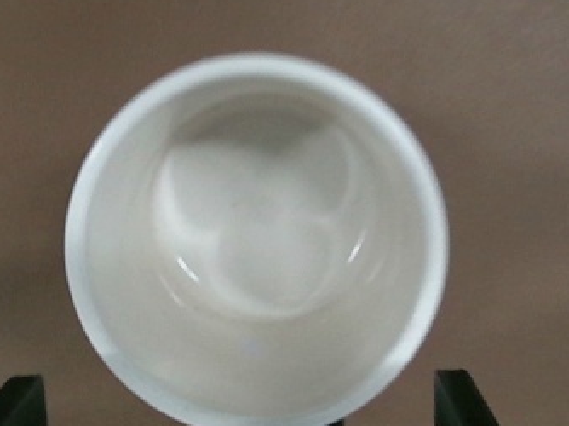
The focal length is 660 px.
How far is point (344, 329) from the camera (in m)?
0.233
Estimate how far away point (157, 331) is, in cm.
21.9
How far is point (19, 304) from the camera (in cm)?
24.6
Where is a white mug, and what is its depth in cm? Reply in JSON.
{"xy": [258, 251], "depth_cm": 24.2}
